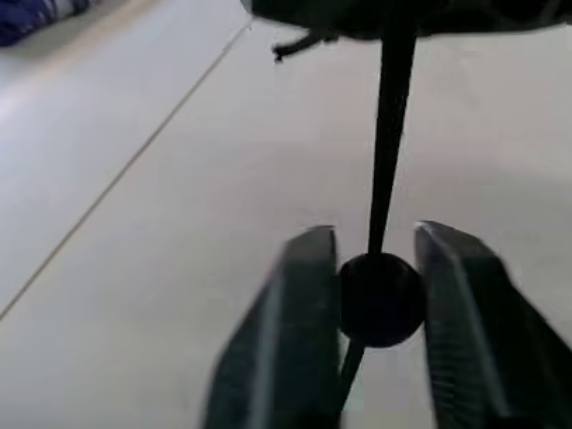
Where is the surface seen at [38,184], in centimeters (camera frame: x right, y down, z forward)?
(-13.0, -1.6, 29.9)

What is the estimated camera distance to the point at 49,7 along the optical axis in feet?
1.298

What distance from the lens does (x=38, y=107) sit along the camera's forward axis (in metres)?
0.354

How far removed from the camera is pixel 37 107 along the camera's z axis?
1.161 ft

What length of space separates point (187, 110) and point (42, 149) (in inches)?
3.54

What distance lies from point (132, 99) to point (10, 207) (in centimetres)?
11.7

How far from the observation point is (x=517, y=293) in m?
0.072

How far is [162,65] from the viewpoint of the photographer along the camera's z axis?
40.5cm

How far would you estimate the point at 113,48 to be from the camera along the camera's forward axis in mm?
421

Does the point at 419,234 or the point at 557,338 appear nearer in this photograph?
the point at 557,338

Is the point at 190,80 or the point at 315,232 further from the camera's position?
the point at 190,80

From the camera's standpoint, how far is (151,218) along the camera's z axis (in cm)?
28.4

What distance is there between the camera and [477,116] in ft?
1.211

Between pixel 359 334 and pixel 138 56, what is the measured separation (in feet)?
1.208

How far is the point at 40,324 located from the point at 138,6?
330mm

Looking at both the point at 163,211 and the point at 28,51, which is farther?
the point at 28,51

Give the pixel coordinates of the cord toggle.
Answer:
(378,298)

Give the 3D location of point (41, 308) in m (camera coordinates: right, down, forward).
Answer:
(-0.103, 0.040, 0.241)
